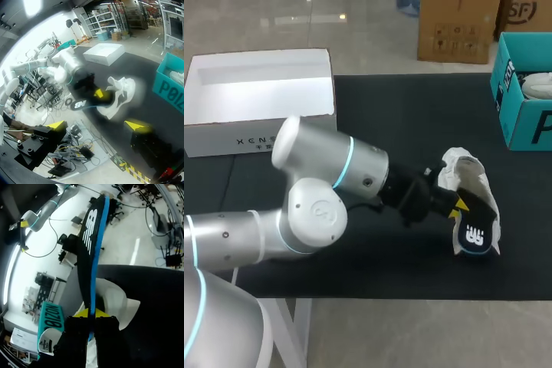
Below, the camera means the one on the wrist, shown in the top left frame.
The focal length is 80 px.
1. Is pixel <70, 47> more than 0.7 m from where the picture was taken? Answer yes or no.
yes
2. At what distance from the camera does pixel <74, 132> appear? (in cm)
109.1 cm
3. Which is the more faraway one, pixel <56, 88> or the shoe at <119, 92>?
pixel <56, 88>
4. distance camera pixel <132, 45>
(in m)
2.189 m
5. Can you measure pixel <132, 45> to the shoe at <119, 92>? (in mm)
2708 mm
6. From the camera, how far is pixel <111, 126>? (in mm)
393 mm
